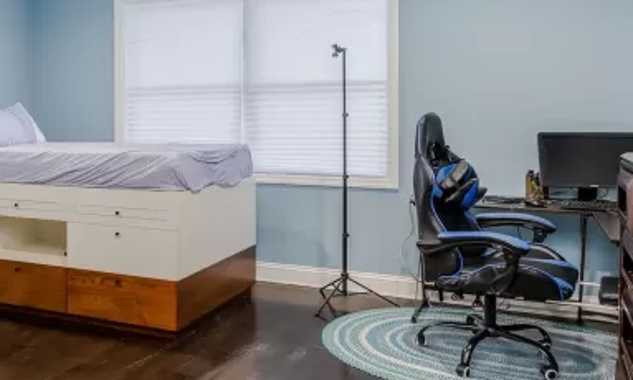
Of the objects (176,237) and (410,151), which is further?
(410,151)

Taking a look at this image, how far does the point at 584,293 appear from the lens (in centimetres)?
427

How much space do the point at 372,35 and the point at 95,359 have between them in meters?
2.73

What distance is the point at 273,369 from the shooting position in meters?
3.24

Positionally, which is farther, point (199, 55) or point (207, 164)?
point (199, 55)

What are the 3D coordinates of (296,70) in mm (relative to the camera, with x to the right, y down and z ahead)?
(-147, -853, 4756)

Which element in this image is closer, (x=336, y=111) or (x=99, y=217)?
(x=99, y=217)

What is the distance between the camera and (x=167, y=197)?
3524 mm

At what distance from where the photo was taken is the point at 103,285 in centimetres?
367

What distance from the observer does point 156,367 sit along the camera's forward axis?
10.4ft

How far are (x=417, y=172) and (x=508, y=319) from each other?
126cm

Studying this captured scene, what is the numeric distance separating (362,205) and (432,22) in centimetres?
128

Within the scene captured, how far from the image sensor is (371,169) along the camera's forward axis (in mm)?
4674

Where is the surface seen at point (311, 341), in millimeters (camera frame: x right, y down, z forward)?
(-43, 790, 3660)

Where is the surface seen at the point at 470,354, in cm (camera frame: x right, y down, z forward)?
(67, 73, 326)

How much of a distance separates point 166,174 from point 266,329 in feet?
3.42

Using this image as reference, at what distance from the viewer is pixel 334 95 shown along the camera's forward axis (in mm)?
4692

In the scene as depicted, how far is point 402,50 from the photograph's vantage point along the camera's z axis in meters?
4.52

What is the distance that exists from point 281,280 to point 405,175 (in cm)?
114

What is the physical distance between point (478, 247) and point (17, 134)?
3.23 metres

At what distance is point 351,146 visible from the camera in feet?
15.4
